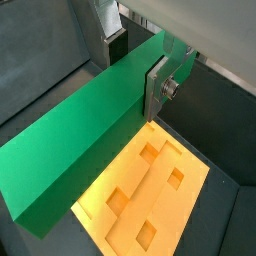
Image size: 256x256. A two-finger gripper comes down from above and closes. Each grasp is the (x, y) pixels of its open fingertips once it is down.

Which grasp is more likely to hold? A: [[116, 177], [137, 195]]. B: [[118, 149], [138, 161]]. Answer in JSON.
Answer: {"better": "A", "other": "finger_hits_object"}

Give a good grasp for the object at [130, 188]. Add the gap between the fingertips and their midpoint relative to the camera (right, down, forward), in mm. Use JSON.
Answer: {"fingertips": [[123, 166], [144, 188]], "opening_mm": 55, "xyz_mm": [17, 76, 321]}

